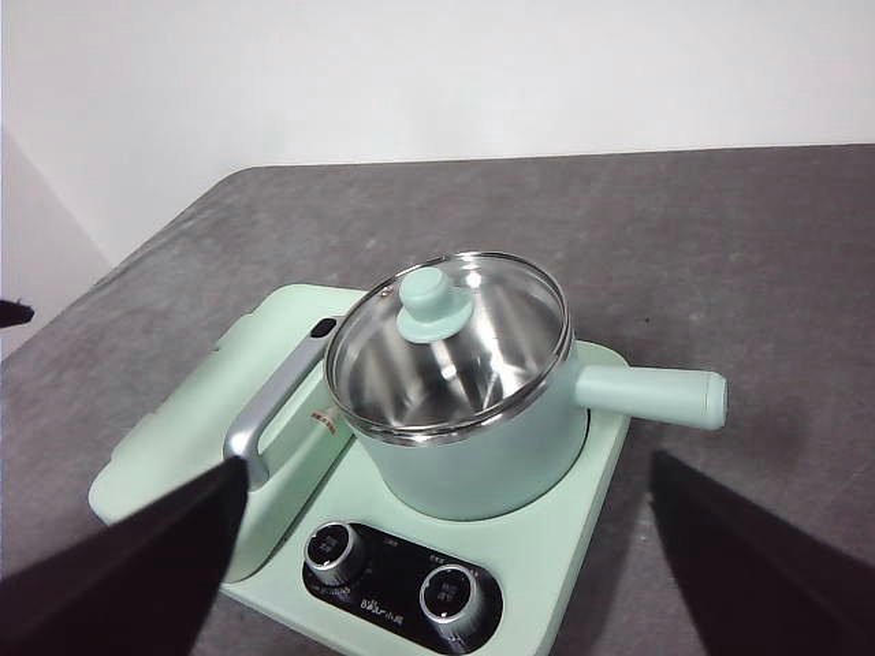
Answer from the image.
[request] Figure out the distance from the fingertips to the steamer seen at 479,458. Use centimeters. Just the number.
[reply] 23
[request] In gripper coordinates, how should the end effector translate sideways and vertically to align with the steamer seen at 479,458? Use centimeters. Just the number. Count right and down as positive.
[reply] [2, 12]
